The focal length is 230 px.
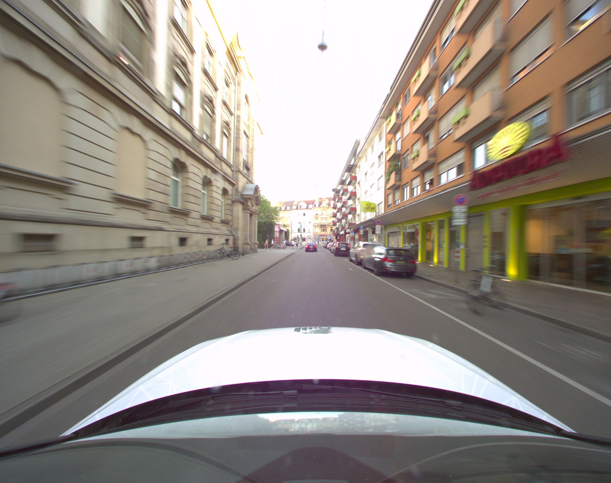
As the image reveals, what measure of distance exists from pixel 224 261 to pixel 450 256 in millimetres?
13863

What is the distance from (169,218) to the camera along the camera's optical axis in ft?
39.0

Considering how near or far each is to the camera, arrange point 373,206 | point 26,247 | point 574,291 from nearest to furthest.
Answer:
1. point 26,247
2. point 574,291
3. point 373,206

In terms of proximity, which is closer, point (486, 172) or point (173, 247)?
point (486, 172)

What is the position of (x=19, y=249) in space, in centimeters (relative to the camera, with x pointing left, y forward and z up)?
(712, 560, -22)

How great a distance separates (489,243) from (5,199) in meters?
16.2

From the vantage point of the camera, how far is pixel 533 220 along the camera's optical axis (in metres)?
10.3

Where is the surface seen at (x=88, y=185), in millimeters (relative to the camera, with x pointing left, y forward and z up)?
(7381, 7607, 1806)

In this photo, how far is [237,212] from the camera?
21318 mm

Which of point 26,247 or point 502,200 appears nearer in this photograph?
point 26,247

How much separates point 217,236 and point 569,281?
18824 millimetres

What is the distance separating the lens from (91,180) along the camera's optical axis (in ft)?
25.2

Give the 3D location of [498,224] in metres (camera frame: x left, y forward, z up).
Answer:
(-8.51, 10.32, 0.70)

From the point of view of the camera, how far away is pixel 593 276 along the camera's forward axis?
8349mm

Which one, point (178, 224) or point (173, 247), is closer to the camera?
point (173, 247)

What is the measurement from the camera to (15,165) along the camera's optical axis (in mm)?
5830

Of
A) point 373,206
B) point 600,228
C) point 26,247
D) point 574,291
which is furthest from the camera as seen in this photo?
point 373,206

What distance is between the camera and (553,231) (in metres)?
10.3

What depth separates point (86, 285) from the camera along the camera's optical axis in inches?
258

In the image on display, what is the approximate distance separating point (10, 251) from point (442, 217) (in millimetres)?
17558

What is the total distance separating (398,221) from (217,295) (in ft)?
57.8

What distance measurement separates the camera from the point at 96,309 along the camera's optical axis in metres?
4.71

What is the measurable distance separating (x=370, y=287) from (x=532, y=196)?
22.1 ft
